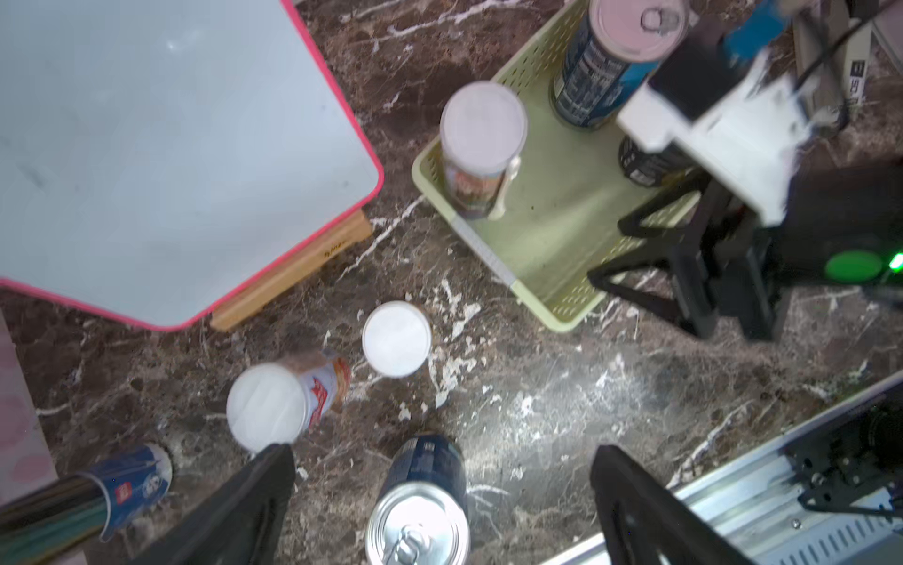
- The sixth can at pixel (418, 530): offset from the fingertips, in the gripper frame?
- 0.7 in to the left; 7.7 in down; 3.2 in forward
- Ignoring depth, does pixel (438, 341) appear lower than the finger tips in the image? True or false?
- false
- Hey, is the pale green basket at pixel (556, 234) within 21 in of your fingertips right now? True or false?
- true
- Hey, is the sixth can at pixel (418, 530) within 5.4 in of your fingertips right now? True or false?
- false
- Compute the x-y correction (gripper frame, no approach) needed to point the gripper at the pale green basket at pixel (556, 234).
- 5.4 in to the right; 1.3 in down
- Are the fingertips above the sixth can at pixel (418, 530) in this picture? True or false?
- true
